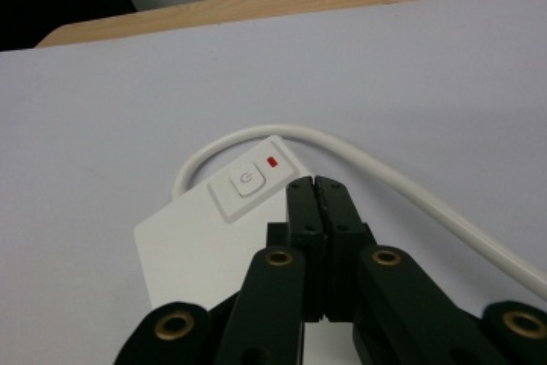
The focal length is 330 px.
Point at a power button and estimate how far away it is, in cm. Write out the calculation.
Position in the image: (248, 180)
Opposite edges: (234, 185), (259, 171)
Apparent span = √((259 - 234)² + (185 - 171)²) = 29 px
True span ≈ 1.3 cm
Distance = focal length · true span / apparent span = 330 · 1.3 / 29 = 14.8 cm
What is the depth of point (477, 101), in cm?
16.7
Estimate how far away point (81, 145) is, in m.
0.265
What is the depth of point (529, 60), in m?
0.171
